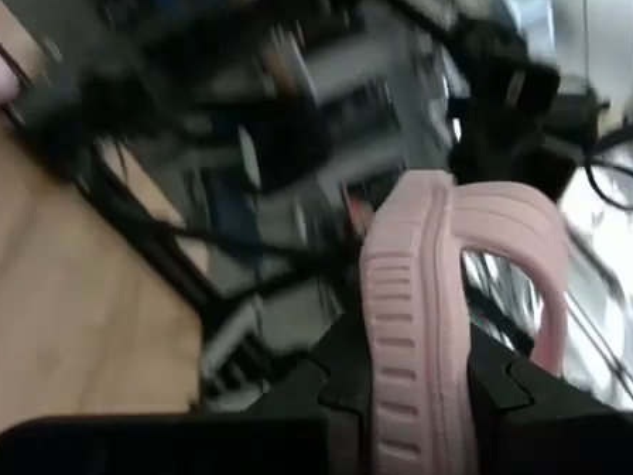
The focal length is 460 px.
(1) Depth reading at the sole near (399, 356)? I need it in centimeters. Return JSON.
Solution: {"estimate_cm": 7.8}
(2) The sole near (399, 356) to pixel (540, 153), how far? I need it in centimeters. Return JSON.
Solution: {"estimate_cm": 39.7}
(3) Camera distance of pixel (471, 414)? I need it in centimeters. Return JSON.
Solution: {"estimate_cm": 6.6}
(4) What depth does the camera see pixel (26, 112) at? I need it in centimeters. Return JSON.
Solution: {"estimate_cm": 56.4}
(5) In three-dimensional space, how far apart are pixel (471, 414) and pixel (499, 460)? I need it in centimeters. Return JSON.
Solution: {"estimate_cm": 1.0}
